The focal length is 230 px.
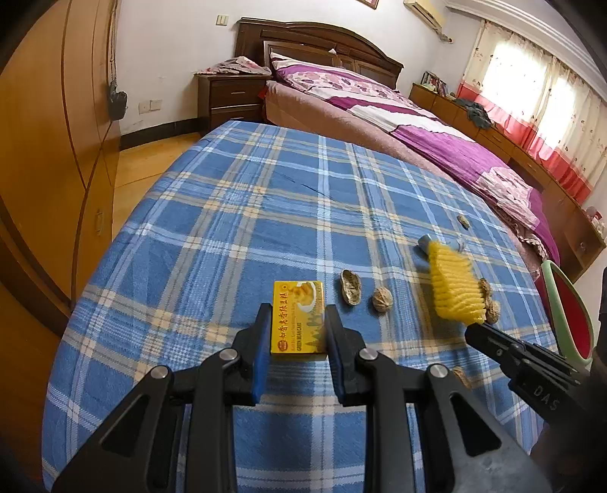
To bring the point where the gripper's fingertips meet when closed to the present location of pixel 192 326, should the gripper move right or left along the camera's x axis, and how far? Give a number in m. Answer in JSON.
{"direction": "left", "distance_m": 0.067}

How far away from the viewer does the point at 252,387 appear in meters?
0.07

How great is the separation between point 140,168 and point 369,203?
4.913ft

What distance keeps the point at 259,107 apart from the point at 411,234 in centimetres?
159.7

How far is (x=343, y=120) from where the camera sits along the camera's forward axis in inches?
38.23

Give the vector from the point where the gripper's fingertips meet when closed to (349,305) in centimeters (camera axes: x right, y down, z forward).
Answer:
(3.5, 0.4, 3.1)

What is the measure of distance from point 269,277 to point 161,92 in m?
1.83

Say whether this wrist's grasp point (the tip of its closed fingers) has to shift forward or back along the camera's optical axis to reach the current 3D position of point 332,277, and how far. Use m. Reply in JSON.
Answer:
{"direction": "forward", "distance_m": 0.045}

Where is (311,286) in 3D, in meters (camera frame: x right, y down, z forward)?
(0.006, 0.019, 0.122)

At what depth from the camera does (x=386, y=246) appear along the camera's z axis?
21.1 centimetres

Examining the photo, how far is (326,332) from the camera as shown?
0.338ft

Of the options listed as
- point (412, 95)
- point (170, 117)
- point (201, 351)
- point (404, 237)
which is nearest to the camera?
point (201, 351)

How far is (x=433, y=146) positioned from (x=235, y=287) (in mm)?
977

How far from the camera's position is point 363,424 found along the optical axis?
4.16 inches

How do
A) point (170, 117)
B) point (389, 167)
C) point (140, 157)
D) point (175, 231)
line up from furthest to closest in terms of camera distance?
1. point (170, 117)
2. point (140, 157)
3. point (389, 167)
4. point (175, 231)

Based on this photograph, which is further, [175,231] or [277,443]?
[175,231]

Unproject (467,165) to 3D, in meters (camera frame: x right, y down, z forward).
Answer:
(0.650, -0.331, 0.694)

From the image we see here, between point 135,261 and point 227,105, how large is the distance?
1546 mm

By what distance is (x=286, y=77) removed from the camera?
51.33 inches

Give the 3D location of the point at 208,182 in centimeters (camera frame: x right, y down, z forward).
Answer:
(-9.7, -7.2, 22.4)

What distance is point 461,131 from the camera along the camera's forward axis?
2209mm

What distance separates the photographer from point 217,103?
123.6 centimetres

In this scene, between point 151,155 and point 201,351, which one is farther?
point 151,155

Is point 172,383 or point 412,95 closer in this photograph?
point 172,383

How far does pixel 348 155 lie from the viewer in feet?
1.11

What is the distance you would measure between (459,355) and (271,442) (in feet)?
0.51

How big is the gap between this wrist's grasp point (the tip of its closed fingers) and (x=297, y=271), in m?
0.05
